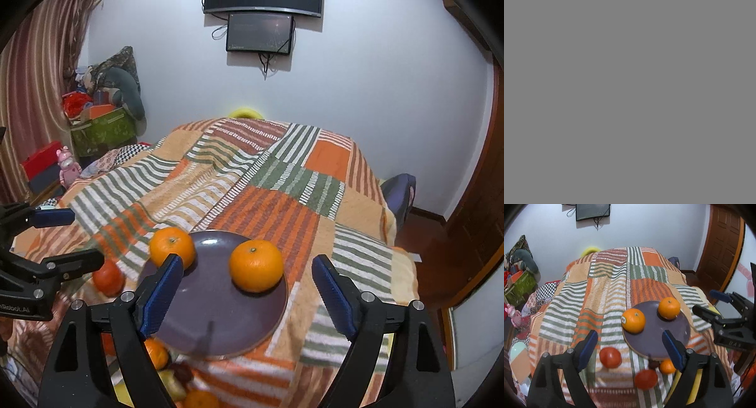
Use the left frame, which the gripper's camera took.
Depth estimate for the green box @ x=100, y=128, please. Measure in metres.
1.032 metres
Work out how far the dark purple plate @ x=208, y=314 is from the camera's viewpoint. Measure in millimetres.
206 millimetres
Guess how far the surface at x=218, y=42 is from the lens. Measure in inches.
36.1 inches
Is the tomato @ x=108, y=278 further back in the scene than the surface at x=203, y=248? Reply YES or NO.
NO
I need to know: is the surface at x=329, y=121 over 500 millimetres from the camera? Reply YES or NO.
YES
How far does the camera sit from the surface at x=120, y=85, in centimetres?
103.2 centimetres
